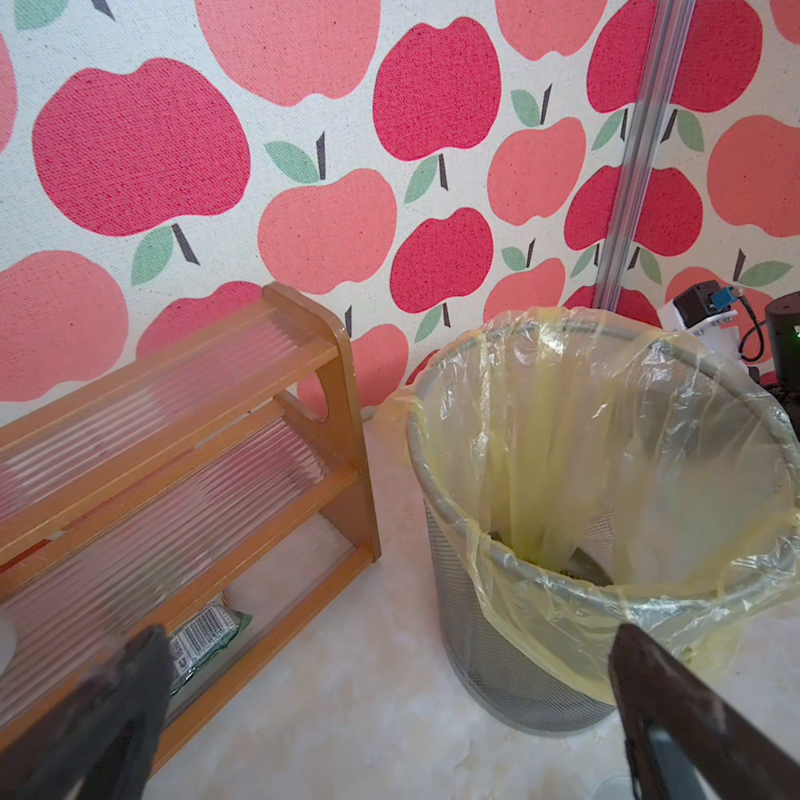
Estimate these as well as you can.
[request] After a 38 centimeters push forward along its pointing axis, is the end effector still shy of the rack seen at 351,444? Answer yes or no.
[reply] no
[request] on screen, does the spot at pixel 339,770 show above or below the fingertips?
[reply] below
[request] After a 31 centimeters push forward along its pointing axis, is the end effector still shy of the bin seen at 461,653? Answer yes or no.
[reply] no
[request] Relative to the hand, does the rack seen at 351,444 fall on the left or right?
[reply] left
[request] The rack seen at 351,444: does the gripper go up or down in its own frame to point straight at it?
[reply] down
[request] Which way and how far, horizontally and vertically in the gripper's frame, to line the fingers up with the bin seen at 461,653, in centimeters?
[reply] right: 6.2 centimeters, then down: 28.4 centimeters
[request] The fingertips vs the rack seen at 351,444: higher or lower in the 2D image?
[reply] lower
